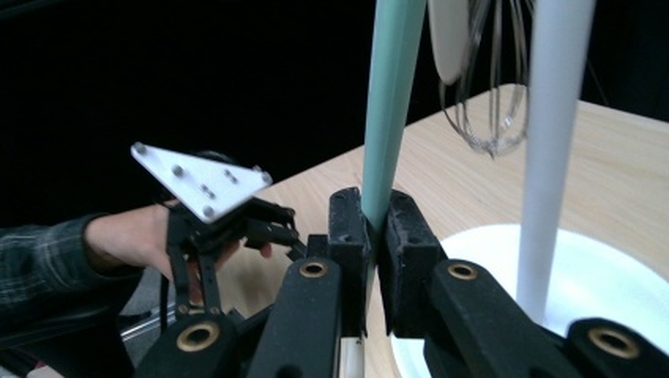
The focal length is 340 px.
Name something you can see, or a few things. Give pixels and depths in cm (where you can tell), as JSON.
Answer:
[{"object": "handle", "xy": [390, 101], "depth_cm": 6.9}, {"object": "whisk", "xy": [485, 101]}]

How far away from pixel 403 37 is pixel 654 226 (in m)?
0.370

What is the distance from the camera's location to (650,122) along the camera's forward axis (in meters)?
0.420

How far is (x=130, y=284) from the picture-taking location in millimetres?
369

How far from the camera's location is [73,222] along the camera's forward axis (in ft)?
1.035

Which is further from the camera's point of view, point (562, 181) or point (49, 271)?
point (49, 271)

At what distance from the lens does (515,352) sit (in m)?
0.048

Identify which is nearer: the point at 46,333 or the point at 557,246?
the point at 557,246

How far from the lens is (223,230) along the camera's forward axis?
0.279m

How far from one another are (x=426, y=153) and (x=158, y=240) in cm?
35.8

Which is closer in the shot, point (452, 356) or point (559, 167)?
point (452, 356)

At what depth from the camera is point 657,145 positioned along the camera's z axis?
38.4 centimetres

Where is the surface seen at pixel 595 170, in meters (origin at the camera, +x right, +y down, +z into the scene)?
(0.290, -0.020, 0.378)

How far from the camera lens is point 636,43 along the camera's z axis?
1099mm

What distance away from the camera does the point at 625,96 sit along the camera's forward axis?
1.191 meters

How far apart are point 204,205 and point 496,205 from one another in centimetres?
30.0

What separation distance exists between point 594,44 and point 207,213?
1490 mm

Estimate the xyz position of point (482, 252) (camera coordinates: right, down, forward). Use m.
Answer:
(0.137, 0.059, 0.316)
